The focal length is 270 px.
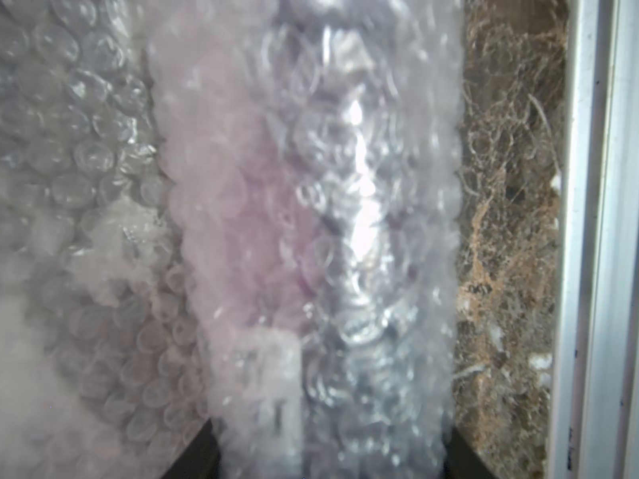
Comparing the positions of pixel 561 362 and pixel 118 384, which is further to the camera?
pixel 561 362

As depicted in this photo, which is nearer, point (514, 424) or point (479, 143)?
point (479, 143)

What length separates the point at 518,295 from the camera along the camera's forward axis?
0.115 m

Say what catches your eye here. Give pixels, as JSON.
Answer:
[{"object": "dark purple wine bottle", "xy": [277, 232]}]

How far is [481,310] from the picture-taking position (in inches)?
4.46

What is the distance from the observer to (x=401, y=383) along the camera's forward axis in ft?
0.175

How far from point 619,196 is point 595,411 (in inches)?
3.97

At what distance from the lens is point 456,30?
3.66 inches

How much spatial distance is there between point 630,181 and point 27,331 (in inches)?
9.50

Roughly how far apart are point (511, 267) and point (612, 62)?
8.6cm

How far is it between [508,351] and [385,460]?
0.098 metres

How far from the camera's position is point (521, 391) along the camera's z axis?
123mm

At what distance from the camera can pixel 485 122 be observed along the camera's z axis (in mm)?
101

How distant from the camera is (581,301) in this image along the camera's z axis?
0.392ft

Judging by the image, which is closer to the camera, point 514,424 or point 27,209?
point 27,209

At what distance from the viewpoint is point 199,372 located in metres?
0.102

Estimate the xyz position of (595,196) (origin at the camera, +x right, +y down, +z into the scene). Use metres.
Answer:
(0.120, -0.017, 0.113)

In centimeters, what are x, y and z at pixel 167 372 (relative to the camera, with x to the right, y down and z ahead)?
(-5.5, 4.6, 10.0)
